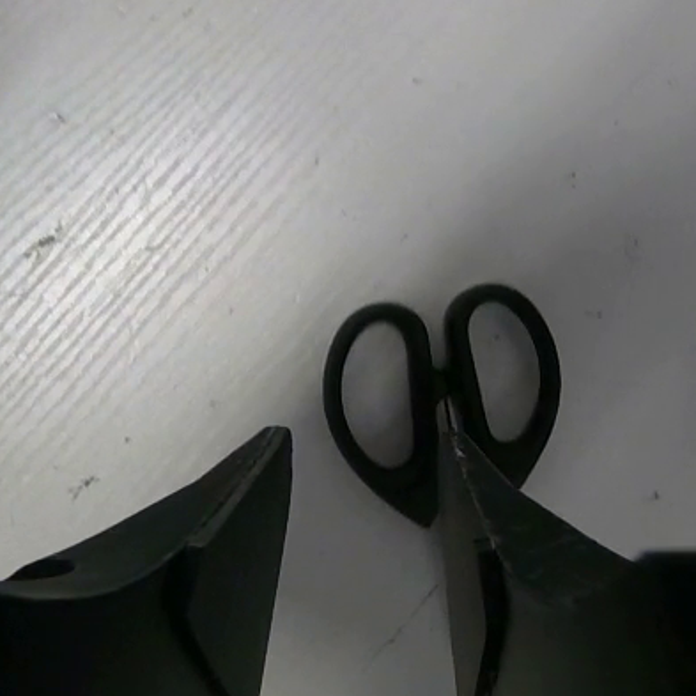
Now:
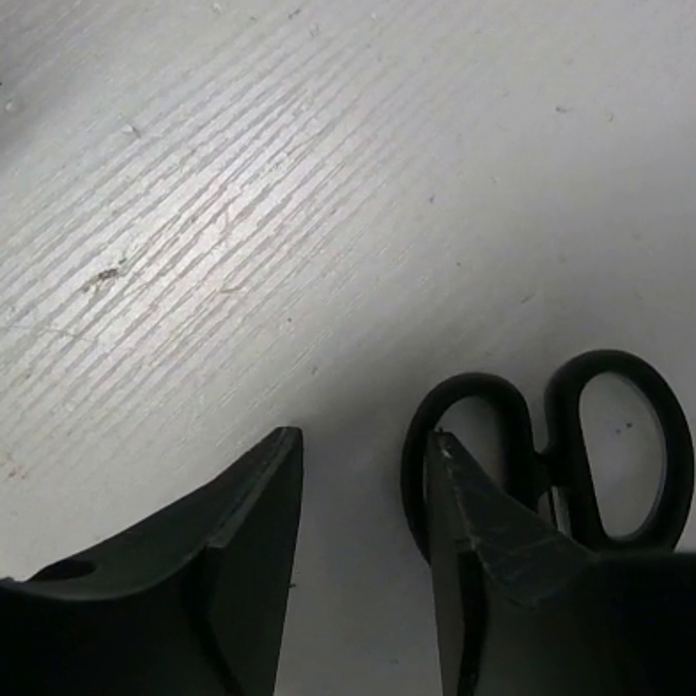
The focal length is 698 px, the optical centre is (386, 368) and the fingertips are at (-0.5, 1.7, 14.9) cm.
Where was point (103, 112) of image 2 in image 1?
[30, 103]
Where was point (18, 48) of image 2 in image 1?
out of view
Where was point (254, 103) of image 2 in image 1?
[160, 89]
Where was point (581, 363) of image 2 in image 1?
[468, 296]
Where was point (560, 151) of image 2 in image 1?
[420, 115]
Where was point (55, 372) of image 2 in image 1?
[7, 328]
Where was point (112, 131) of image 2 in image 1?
[39, 119]
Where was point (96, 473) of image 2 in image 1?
[51, 412]
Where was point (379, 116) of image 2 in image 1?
[267, 94]
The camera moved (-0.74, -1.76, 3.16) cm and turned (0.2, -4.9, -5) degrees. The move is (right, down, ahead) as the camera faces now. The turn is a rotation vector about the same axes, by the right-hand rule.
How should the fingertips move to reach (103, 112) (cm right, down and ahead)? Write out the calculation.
In image 1: (30, 103)
Lens distortion: small
Without the rotation = (30, 103) rotated by (-0.2, 4.9, 5) degrees = (126, 89)
Shift in x = 126 - 103 = 23 px
Pixels from centre = 126 - 386 = -260 px
Depth = (focal length · move right - pixels from centre · move ahead) / shift = (698 · (-0.74) - (-260) · 3.16) / 23 = (-516.52 - (-821.6)) / 23 = 305.08 / 23 = 13.3 cm
Right of the camera = (x - centre x) · depth / focal length = (103 - 386) · 13.3 / 698 = -5.4 cm
Down from the camera = (y - centre y) · depth / focal length = (112 - 368) · 13.3 / 698 = -4.9 cm
Offset = (right, down, depth) - fingertips = (-5.4, -4.9, 13.3) - (-0.5, 1.7, 14.9) = (-4.9, -6.6, -1.6) cm
If I closed now, would that point be between the fingertips? no
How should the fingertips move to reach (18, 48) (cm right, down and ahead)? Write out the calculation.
In image 1: out of view, so can't triangulate
Depth by eye ≈ 13.9 cm
Right of the camera = (x - centre x) · depth / focal length = (18 - 386) · 13.9 / 698 = -7.3 cm
Down from the camera = (y - centre y) · depth / focal length = (48 - 368) · 13.9 / 698 = -6.4 cm
Offset = (right, down, depth) - fingertips = (-7.3, -6.4, 13.9) - (-0.5, 1.7, 14.9) = (-6.8, -8.1, -1.0) cm
If I closed now, would that point be between the fingertips? no
